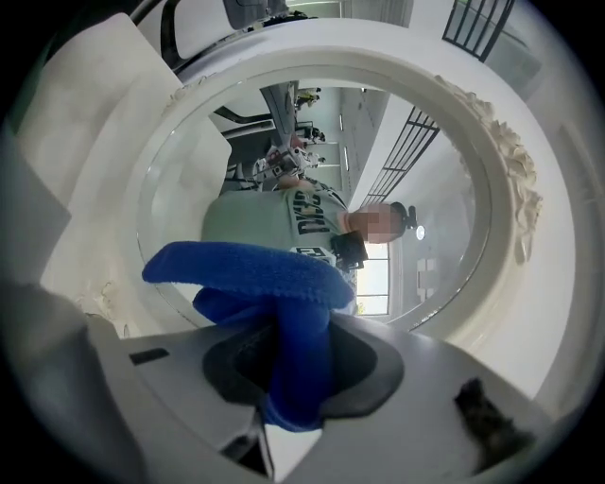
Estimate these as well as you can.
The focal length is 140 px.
Which one is farther, camera-wise: the spot at (244, 238) or the bunched blue microfibre cloth seen at (248, 272)? The spot at (244, 238).
Where along the depth axis is the spot at (278, 239), counting from the camera? Around 59.1 centimetres.
Which one is deeper in the image, the spot at (238, 186) or the spot at (218, 263)? The spot at (238, 186).
In this photo, does the spot at (246, 178) lie less than 290 centimetres from the point the shot was taken from? Yes.
Camera distance of the spot at (369, 328)? Around 7.2 centimetres.
Estimate the camera's range to the spot at (284, 298). Around 8.2 centimetres.
How much is the distance from the bunched blue microfibre cloth seen at (248, 272) to the spot at (284, 298)? Around 2.6 centimetres.
